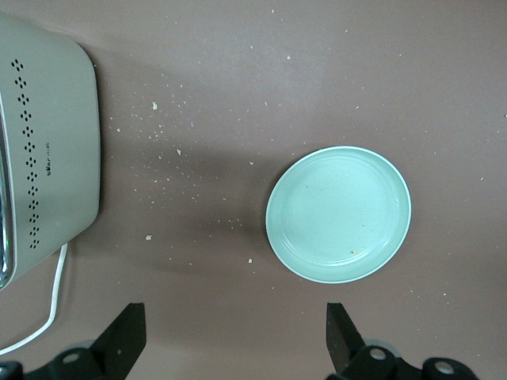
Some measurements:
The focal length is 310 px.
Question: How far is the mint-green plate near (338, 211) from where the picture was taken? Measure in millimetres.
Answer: Roughly 435mm

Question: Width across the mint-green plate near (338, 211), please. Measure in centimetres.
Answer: Roughly 20.0cm

